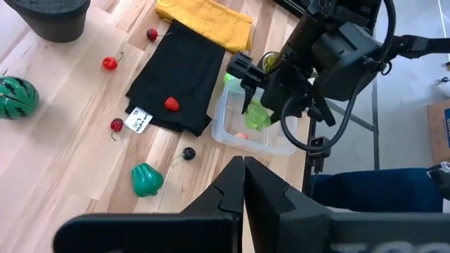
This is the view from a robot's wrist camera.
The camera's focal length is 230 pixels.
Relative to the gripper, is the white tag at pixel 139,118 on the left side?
yes

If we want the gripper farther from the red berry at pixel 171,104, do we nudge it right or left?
right

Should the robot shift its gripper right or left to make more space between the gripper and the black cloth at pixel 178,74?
right

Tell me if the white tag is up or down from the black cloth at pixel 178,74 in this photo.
down

